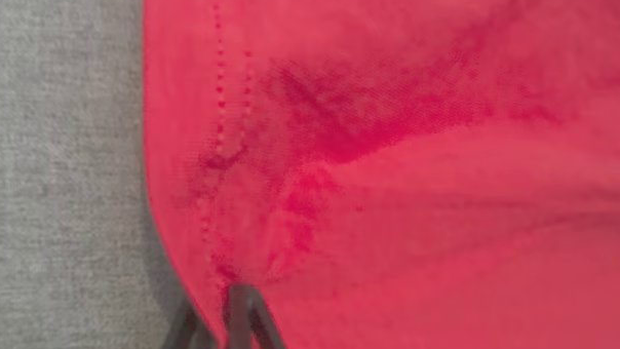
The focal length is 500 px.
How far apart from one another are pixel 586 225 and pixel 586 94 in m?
0.042

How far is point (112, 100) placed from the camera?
0.115 metres

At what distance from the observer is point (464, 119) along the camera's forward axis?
141mm

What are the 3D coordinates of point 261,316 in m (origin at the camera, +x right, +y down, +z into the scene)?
(-0.009, 0.026, 0.089)

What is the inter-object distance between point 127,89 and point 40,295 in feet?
0.168

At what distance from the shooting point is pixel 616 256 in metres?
0.148

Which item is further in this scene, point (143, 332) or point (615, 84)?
point (615, 84)

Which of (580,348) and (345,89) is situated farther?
(580,348)

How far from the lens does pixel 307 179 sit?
116 millimetres

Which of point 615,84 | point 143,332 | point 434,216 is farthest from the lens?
point 615,84

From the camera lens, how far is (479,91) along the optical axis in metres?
0.143

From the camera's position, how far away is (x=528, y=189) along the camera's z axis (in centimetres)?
13.3

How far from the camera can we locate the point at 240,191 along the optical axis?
0.340 feet

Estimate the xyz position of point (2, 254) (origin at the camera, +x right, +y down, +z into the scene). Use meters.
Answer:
(-0.062, 0.015, 0.093)

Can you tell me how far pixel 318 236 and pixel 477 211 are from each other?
4.1 centimetres

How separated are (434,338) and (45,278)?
0.297ft

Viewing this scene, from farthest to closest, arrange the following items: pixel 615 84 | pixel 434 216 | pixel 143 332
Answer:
1. pixel 615 84
2. pixel 434 216
3. pixel 143 332

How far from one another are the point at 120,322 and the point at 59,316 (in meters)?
0.012

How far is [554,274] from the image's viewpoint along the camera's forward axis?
0.140 meters

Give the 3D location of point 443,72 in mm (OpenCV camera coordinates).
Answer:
(31, -24, 132)

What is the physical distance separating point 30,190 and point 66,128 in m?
0.016

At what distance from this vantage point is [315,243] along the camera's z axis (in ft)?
0.372
